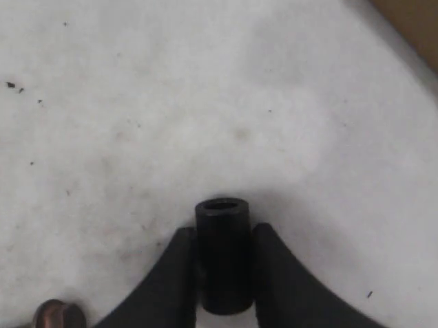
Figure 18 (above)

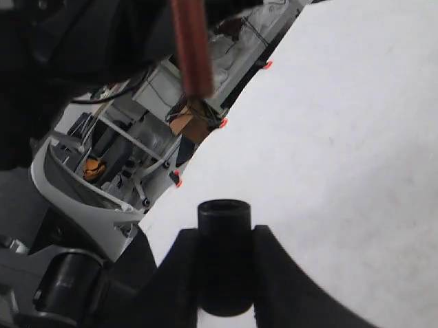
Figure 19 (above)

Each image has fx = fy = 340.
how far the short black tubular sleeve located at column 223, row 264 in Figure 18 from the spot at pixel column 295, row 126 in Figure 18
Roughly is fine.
2 in
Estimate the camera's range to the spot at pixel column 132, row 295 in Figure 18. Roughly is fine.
3 in
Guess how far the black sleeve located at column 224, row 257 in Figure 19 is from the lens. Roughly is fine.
4 in
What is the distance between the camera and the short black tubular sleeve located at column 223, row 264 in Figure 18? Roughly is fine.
4 in
